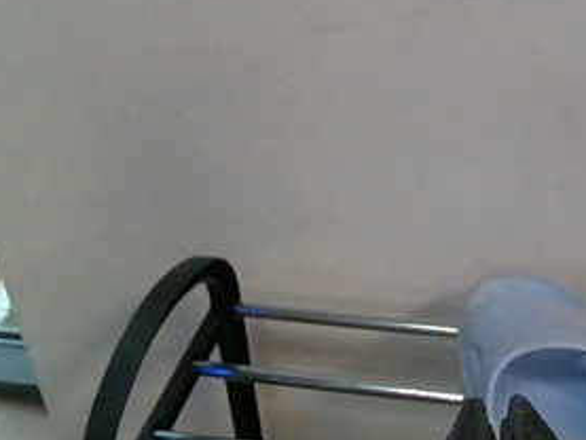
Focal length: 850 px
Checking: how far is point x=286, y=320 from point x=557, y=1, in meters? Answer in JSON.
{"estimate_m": 0.286}

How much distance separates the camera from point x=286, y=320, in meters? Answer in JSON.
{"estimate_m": 0.603}

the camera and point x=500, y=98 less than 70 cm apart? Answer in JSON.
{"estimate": true}

